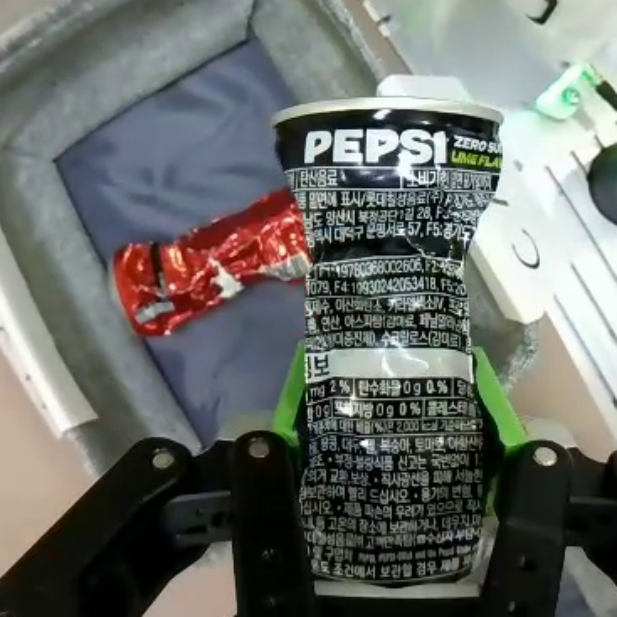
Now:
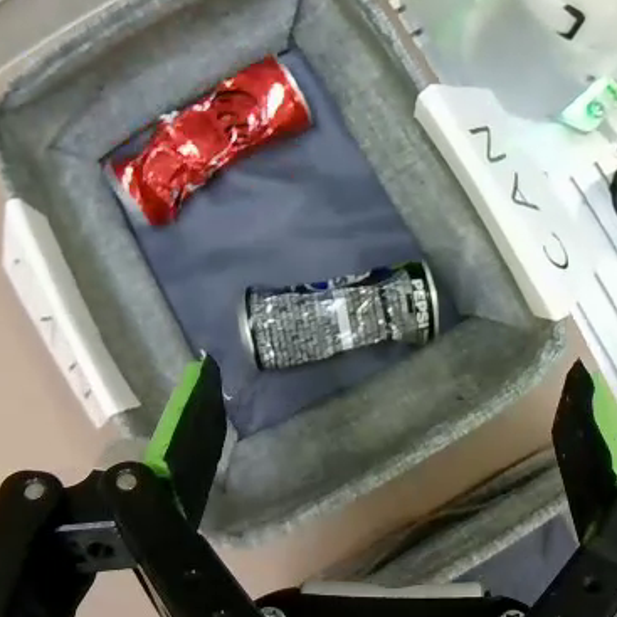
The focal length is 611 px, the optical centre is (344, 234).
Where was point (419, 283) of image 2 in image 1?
moved
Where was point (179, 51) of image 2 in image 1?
[132, 44]
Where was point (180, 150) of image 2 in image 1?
moved
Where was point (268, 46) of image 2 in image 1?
[225, 36]
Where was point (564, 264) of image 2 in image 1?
[535, 263]
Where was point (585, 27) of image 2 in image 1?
[558, 11]
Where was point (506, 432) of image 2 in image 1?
hidden
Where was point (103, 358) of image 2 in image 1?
[56, 369]
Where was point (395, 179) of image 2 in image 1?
hidden
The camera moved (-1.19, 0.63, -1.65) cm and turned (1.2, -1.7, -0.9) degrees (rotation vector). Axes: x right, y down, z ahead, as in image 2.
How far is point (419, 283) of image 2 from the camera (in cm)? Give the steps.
Match in image 1: it moved, so can't triangulate
Depth ≈ 33.8 cm
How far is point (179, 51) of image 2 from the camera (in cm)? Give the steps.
Match in image 1: (132, 44)
Lens distortion: too large to triangulate
Depth ≈ 36.7 cm
